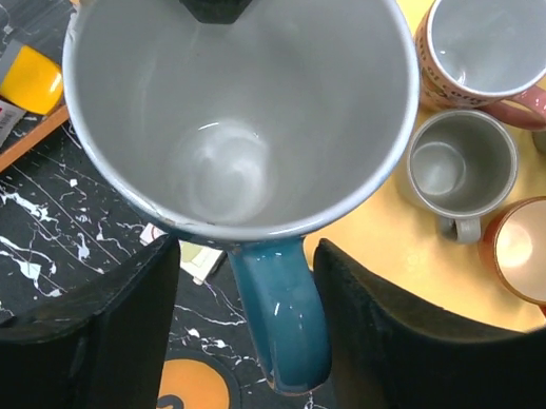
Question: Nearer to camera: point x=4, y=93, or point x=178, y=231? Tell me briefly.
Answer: Of point x=178, y=231 and point x=4, y=93, the one nearer the lens is point x=178, y=231.

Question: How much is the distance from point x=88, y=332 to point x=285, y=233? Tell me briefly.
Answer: Point x=88, y=332 and point x=285, y=233 are 4.2 centimetres apart.

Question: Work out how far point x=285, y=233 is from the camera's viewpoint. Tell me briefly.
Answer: The range from the camera to point x=285, y=233 is 8.8 centimetres.

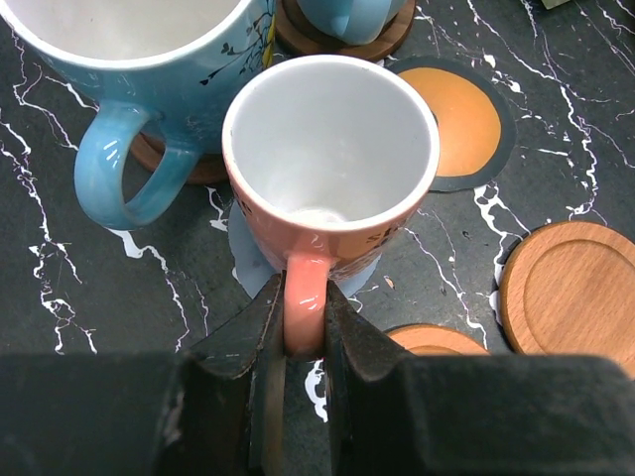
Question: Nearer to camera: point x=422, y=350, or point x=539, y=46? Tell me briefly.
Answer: Of point x=539, y=46 and point x=422, y=350, the one nearer the lens is point x=422, y=350.

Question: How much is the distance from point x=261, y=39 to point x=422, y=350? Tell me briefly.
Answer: Point x=261, y=39 and point x=422, y=350 are 15.9 centimetres apart.

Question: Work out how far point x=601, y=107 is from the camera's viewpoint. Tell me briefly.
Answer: The range from the camera to point x=601, y=107 is 22.8 centimetres.

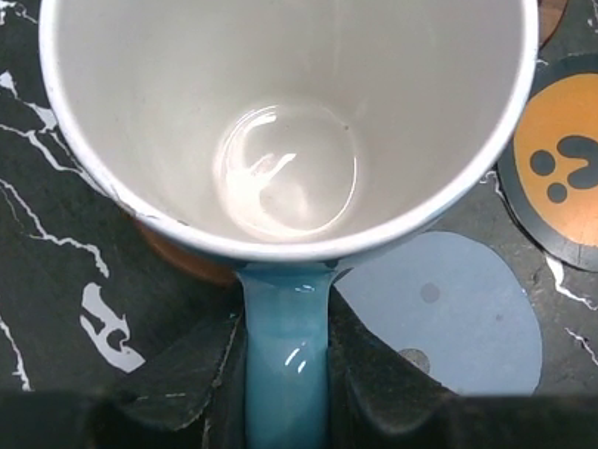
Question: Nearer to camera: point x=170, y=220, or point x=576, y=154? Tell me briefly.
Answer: Of point x=576, y=154 and point x=170, y=220, the one nearer the lens is point x=170, y=220.

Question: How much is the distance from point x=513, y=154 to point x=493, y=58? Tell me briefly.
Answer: Point x=513, y=154 and point x=493, y=58 are 12.1 centimetres apart.

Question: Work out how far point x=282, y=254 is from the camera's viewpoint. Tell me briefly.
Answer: The range from the camera to point x=282, y=254 is 8.5 centimetres.

